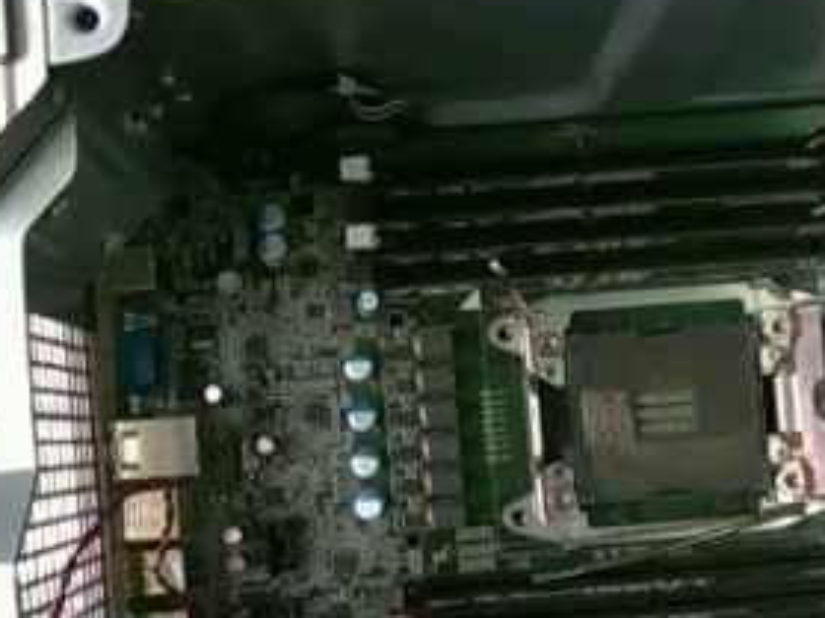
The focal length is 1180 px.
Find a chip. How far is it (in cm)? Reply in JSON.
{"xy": [663, 400], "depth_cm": 35.4}
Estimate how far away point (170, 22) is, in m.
0.225
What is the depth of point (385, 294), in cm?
35.5
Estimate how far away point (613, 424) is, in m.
0.353
